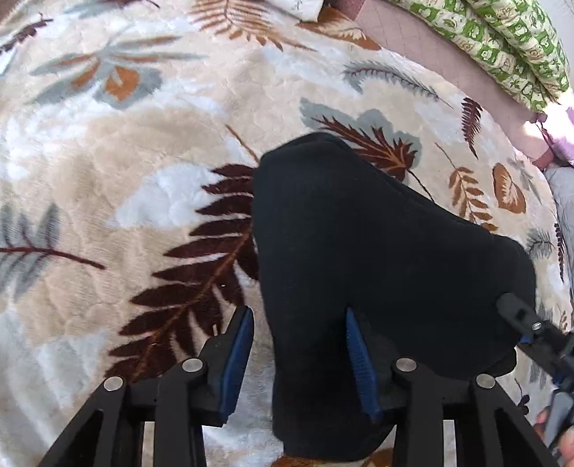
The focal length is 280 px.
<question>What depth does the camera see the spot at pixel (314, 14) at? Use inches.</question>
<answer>12 inches</answer>
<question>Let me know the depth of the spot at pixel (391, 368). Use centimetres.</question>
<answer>7 centimetres</answer>
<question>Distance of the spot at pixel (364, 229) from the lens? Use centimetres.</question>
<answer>12 centimetres</answer>
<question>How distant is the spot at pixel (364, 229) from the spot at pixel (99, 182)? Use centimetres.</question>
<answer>15 centimetres</answer>
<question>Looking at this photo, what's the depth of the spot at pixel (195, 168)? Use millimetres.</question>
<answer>156 millimetres</answer>
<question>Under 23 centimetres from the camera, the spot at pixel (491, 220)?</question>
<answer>no</answer>
